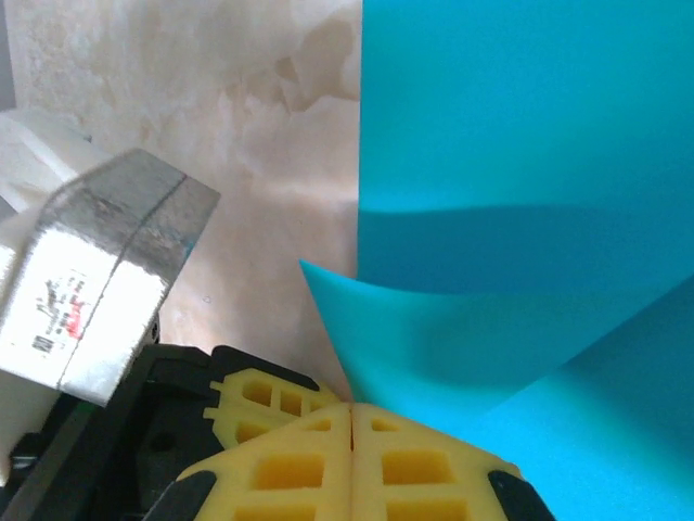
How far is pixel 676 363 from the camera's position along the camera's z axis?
83 millimetres

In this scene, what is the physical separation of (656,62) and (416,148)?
0.057m

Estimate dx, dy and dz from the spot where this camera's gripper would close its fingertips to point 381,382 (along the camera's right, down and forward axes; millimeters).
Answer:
(11, 3, 47)

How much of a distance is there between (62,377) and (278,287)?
0.099 metres

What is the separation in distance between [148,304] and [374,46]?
98mm

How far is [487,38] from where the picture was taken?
0.337 ft

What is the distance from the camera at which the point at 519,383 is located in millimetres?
107

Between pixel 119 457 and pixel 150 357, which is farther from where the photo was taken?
pixel 150 357

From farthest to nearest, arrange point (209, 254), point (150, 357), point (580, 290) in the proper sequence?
point (209, 254), point (150, 357), point (580, 290)

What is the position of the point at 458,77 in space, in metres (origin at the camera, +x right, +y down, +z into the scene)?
(0.029, -0.048, 0.109)

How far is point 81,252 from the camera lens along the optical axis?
0.073m

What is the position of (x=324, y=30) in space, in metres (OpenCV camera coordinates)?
(-0.007, -0.078, 0.141)

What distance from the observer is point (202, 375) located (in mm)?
130

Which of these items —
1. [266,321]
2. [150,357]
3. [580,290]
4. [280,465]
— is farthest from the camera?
[266,321]

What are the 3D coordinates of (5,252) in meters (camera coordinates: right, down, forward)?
(-0.060, -0.002, 0.074)

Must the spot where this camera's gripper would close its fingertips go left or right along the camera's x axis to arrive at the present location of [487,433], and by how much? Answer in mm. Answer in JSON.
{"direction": "right", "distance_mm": 38}

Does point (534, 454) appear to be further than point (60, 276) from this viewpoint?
Yes

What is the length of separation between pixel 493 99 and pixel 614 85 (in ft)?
0.085

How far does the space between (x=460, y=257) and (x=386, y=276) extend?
27 mm

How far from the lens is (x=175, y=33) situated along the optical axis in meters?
0.210

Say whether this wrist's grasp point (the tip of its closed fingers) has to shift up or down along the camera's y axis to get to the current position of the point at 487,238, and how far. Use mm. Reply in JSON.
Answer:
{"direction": "up", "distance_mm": 42}

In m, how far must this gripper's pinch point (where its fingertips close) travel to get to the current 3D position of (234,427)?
0.042

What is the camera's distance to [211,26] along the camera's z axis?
0.614ft

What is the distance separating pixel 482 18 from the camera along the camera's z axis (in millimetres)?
103

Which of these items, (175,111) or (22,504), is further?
(175,111)

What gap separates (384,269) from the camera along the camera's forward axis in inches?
5.32

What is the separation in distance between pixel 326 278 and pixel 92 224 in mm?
89
